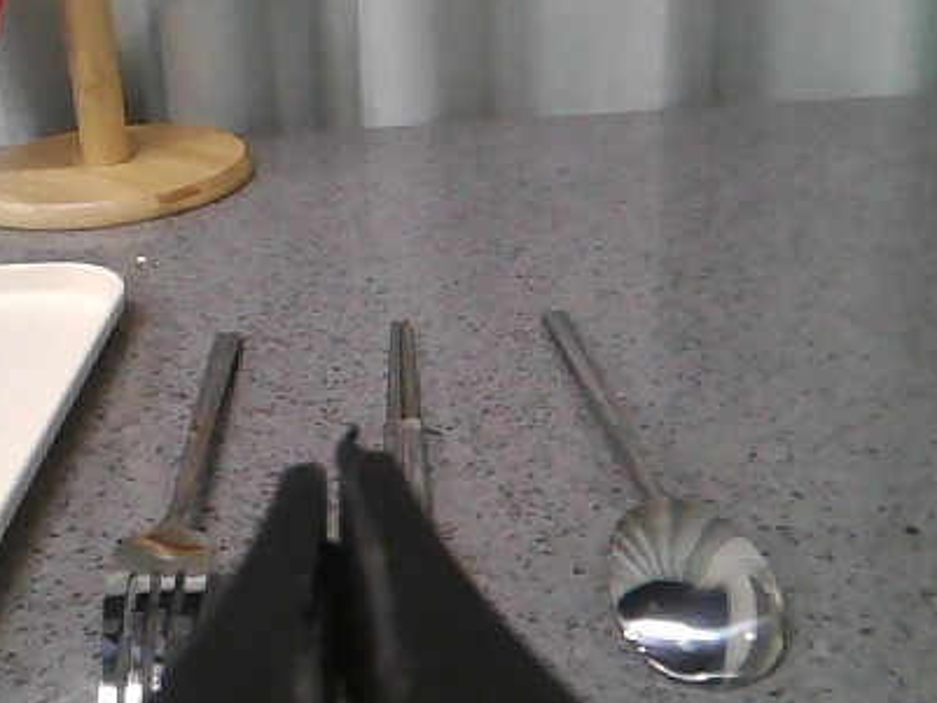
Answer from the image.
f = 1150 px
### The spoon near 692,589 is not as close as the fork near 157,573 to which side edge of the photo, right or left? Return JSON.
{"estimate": "left"}

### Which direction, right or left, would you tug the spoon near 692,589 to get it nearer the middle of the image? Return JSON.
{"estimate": "left"}

